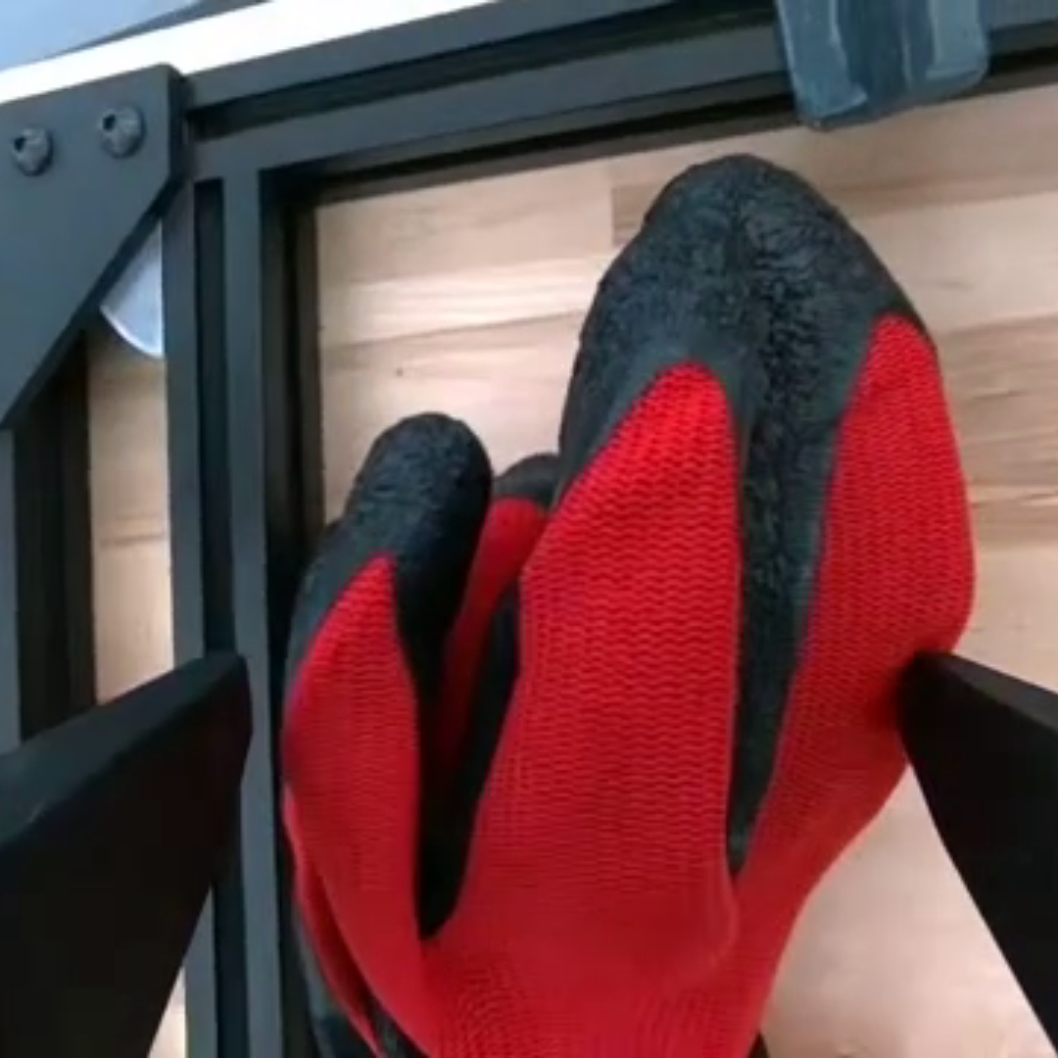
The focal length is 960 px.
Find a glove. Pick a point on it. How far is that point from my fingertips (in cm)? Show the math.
Where the fingertips would meet: at (587, 703), depth ≈ 11.0 cm
Glove: at (592, 747), depth ≈ 8.9 cm
Forward = object depth − fingertip depth = 8.9 − 11.0 = -2.1 cm
Right of the fingertips ≈ -0.1 cm
Down from the fingertips ≈ 0.1 cm
Straight-line distance = √(forward² + right² + down²) = √((-2.1)² + (-0.1)² + 0.1²) = 2.1 cm
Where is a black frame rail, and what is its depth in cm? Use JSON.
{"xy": [506, 86], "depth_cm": 14.8}
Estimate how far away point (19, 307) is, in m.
0.17
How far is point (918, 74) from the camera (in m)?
0.12
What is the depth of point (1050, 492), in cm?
13.8
